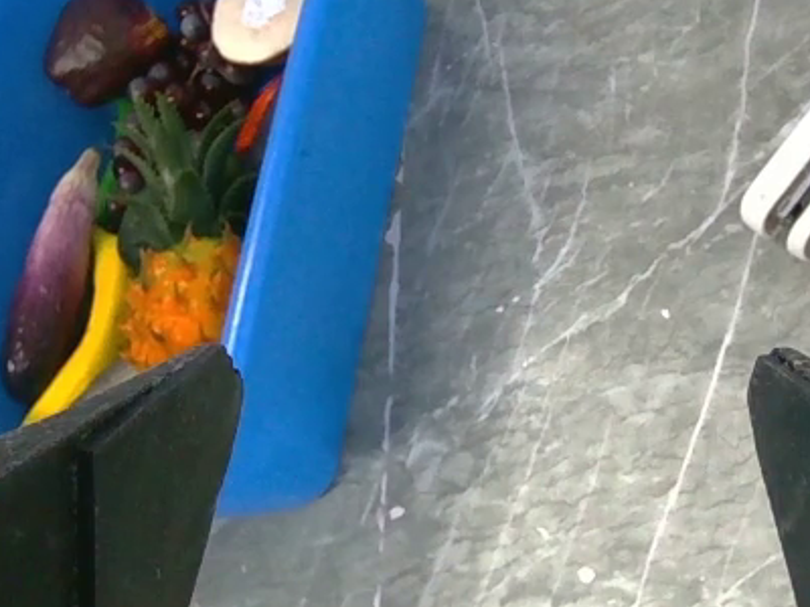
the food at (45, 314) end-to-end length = 7 inches.
